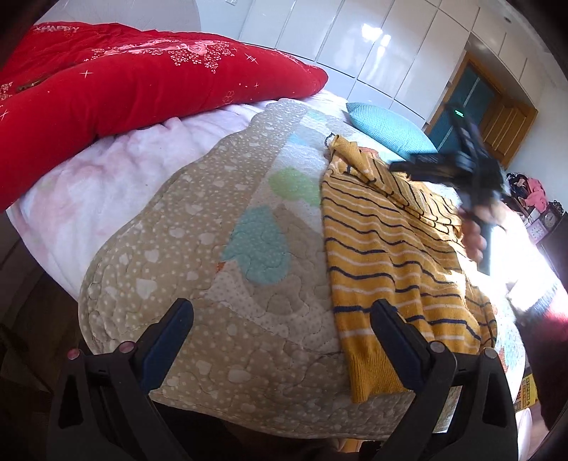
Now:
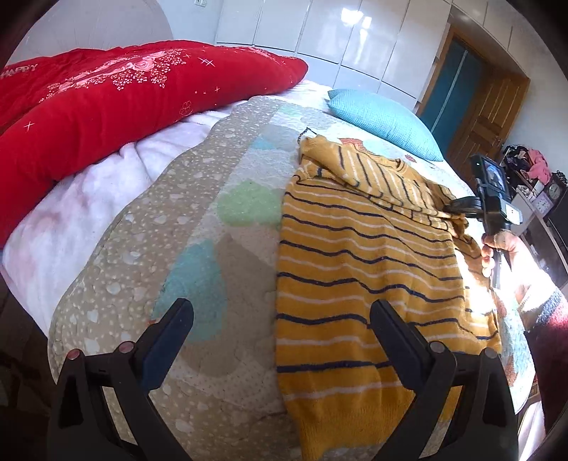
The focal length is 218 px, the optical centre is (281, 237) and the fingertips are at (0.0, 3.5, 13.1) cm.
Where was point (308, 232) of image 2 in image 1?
[344, 213]
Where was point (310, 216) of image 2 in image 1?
[344, 202]
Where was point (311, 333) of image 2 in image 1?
[358, 284]
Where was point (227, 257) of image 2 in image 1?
[284, 221]
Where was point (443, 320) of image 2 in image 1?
[450, 294]
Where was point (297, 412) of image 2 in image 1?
[352, 348]
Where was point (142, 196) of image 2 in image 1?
[198, 163]
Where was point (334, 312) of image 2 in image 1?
[372, 272]
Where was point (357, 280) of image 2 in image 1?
[385, 251]
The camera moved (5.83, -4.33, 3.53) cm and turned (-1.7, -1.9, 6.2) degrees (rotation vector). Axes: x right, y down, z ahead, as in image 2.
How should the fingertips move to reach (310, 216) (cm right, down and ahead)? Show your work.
Match in image 1: (344, 202)
Lens distortion: too large to triangulate
Depth ≈ 25.8 cm
Right of the camera = (x - centre x) * depth / focal length = (310 - 281) * 25.8 / 218 = 3.4 cm
Down from the camera = (y - centre y) * depth / focal length = (216 - 237) * 25.8 / 218 = -2.5 cm
Offset = (right, down, depth) - fingertips = (3.4, -2.5, 25.8) - (0.0, 3.5, 13.1) = (3.4, -6.0, 12.7) cm
Would the fingertips close on that exact spot? no
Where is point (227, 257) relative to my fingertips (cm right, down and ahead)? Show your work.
Match in image 1: (284, 221)
Lens distortion: small
With the camera's turn undone = (284, 221) rotated by (1.7, 1.9, -6.2) degrees = (289, 214)
Shift in x = 289 - 227 = 62 px
Pixels from centre = 289 - 281 = 8 px
Depth = (focal length * move right - pixels from centre * move ahead) / shift = (218 * 5.83 - 8 * 3.53) / 62 = (1270.94 - 28.24) / 62 = 1242.7 / 62 = 20.0 cm
Right of the camera ≈ -5.0 cm
Down from the camera ≈ 2.0 cm
Offset = (right, down, depth) - fingertips = (-5.0, 2.0, 20.0) - (0.0, 3.5, 13.1) = (-5.0, -1.5, 6.9) cm
Would the fingertips close on that exact spot? no
